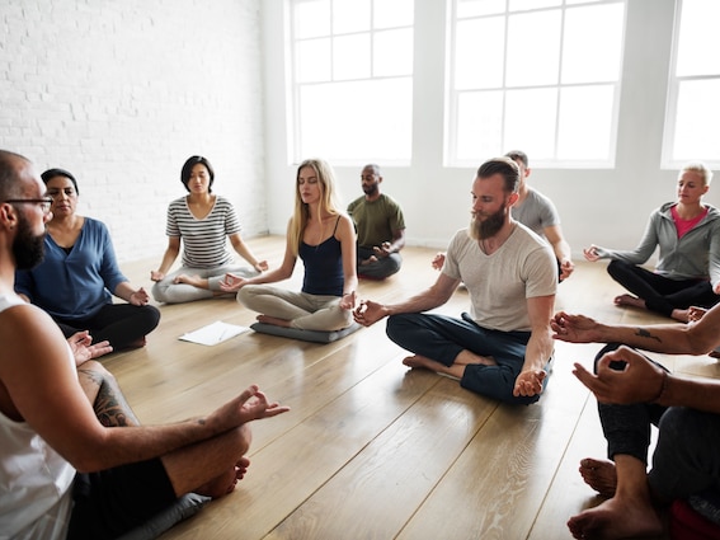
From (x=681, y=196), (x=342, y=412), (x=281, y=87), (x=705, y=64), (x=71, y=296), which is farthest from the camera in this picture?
(x=281, y=87)

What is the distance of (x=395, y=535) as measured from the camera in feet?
5.29

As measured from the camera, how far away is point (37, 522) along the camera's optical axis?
1.28 meters

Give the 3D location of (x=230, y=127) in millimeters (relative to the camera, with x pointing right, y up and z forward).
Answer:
(-1638, 1799, 7135)

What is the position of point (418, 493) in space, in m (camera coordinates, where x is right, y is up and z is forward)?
(0.19, -0.72, 1.81)

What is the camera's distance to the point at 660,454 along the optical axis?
150 centimetres

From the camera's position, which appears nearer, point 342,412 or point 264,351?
point 342,412

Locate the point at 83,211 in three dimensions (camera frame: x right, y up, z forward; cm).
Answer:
(-267, 56, 543)

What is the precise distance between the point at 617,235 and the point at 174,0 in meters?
5.37

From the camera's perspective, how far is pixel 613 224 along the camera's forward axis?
19.1 feet

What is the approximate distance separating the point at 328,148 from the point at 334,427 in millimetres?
5748

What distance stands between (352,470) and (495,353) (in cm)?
93

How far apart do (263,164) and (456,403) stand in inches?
234

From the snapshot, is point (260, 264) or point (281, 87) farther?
point (281, 87)

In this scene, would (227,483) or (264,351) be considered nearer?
(227,483)

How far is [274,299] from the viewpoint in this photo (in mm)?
3442

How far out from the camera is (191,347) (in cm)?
324

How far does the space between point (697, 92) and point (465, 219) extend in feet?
8.29

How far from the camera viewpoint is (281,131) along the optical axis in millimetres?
7599

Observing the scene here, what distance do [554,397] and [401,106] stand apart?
198 inches

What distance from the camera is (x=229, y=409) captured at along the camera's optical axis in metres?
1.45

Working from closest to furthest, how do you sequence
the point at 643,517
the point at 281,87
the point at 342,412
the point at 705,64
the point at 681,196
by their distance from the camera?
the point at 643,517
the point at 342,412
the point at 681,196
the point at 705,64
the point at 281,87

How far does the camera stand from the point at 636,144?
5547 mm
